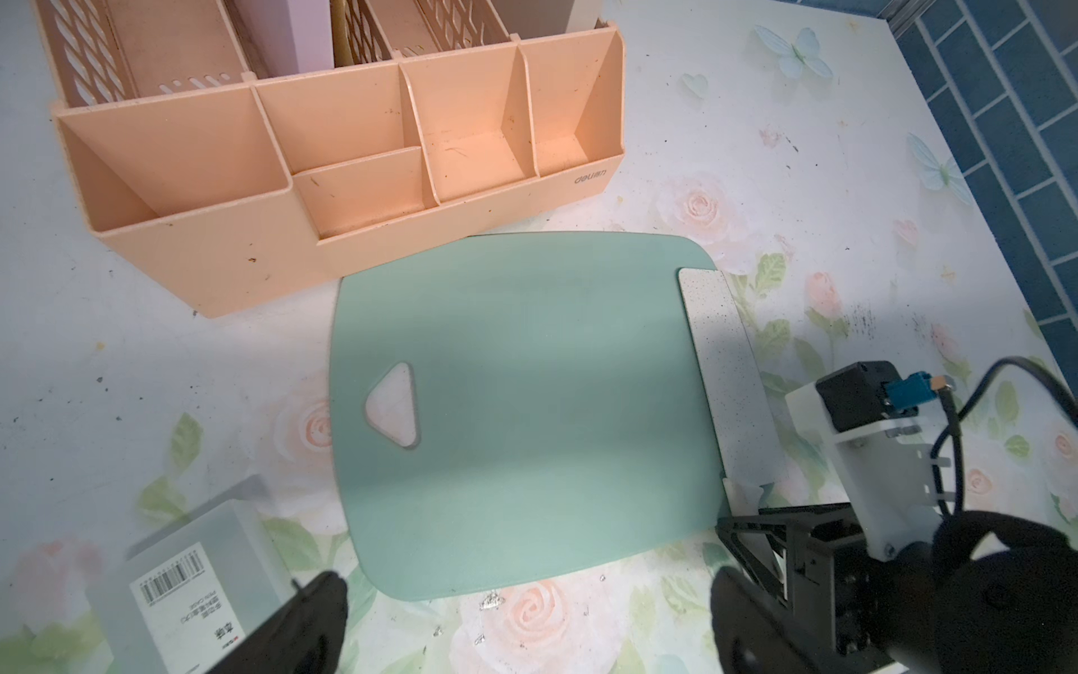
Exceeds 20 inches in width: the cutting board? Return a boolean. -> False
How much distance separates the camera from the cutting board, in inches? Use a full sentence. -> The cutting board appears at a camera distance of 11.1 inches.
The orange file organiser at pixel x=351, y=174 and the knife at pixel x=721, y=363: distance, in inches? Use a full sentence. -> The orange file organiser and the knife are 12.5 inches apart.
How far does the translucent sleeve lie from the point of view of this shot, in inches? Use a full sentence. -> The depth of the translucent sleeve is 7.7 inches.
